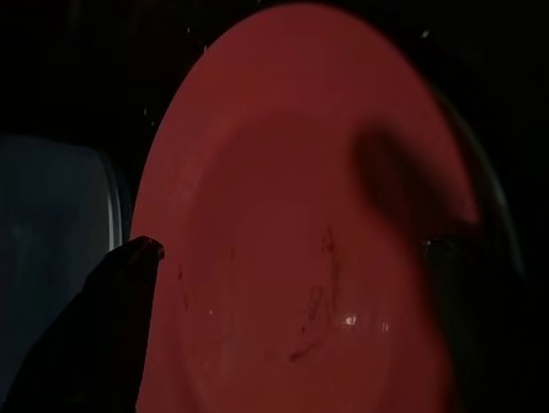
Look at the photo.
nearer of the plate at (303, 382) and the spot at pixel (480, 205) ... The spot at pixel (480, 205).
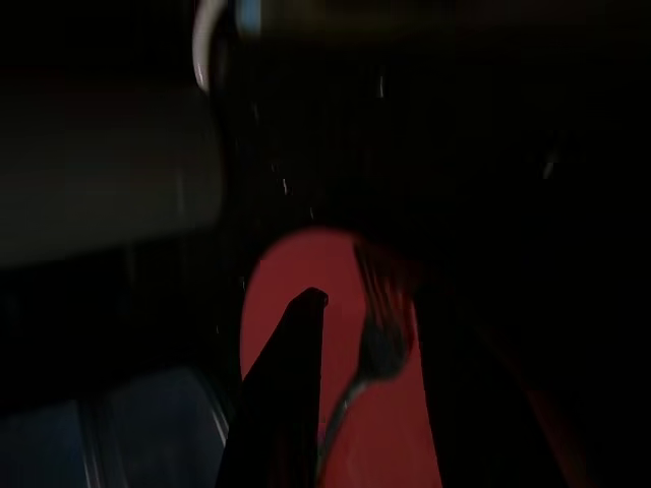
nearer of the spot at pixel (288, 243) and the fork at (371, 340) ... The fork at (371, 340).
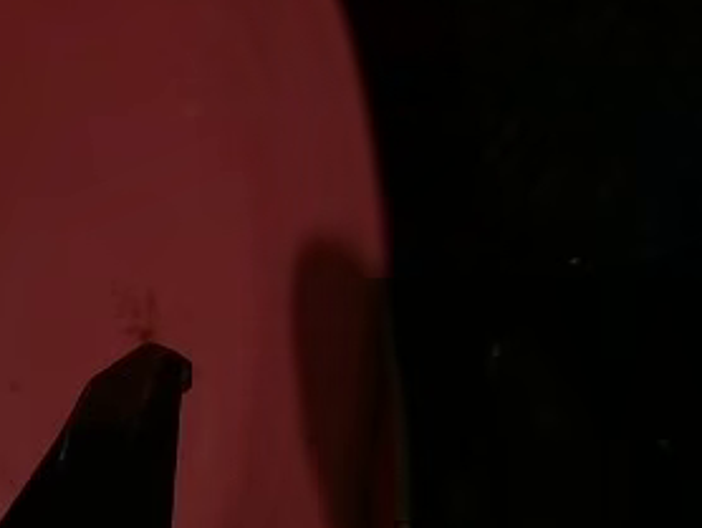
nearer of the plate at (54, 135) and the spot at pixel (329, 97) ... The spot at pixel (329, 97).
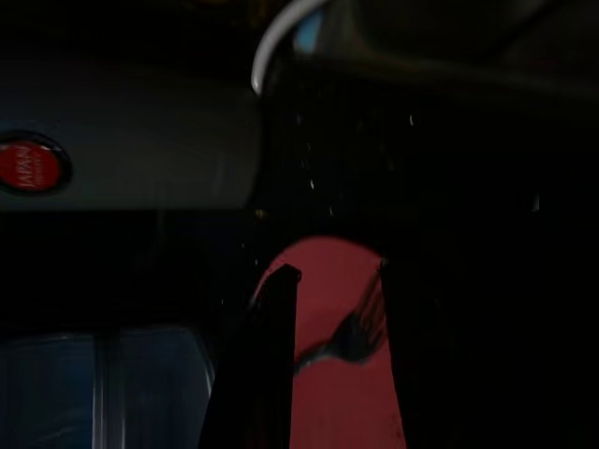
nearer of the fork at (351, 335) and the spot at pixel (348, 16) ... The fork at (351, 335).
